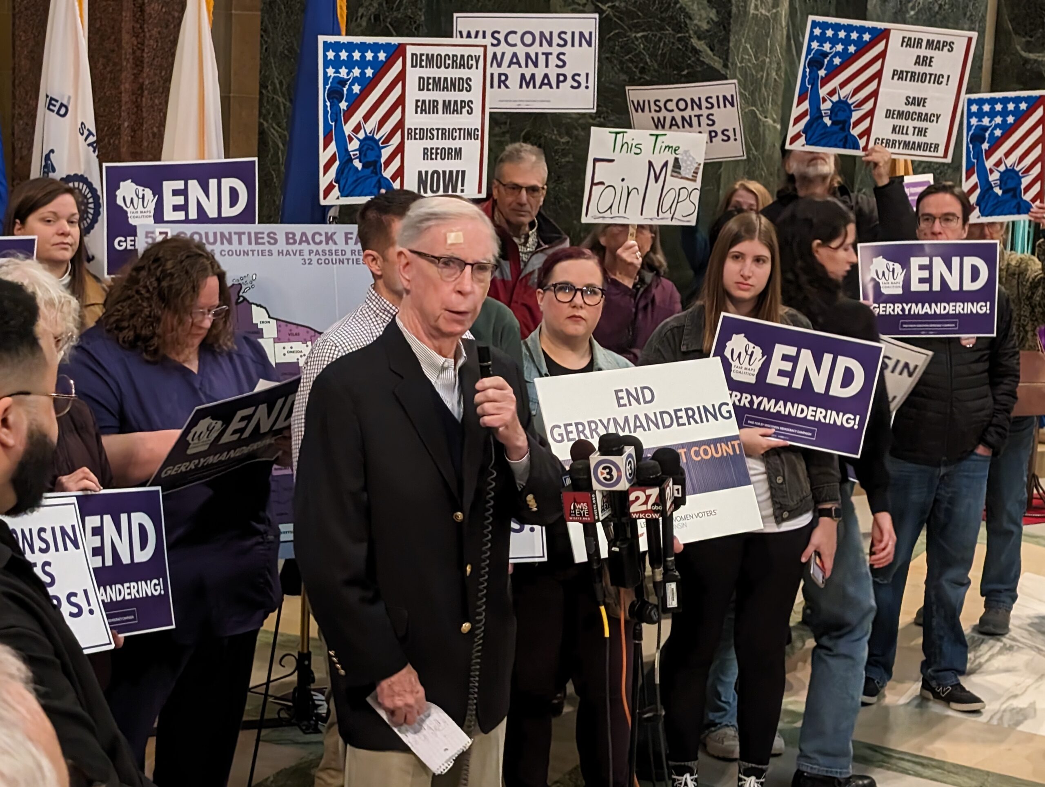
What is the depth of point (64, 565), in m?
3.156
